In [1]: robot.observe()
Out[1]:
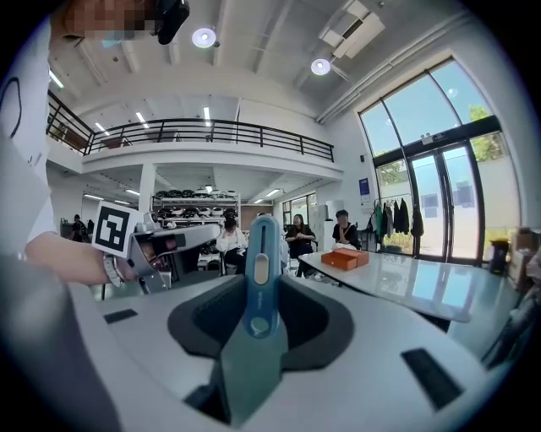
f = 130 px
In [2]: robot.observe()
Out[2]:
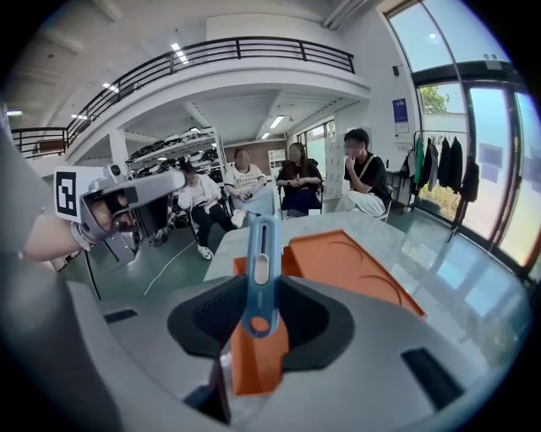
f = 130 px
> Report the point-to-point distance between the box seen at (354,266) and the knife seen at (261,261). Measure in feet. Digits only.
0.6
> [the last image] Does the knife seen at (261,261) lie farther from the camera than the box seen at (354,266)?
no
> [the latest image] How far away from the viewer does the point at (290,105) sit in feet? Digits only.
9.3
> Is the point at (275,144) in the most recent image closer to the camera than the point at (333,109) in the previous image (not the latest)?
no
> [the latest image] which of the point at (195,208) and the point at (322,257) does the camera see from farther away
point at (195,208)
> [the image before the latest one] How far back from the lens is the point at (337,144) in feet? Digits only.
12.0
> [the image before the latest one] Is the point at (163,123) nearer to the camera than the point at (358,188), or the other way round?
point at (163,123)
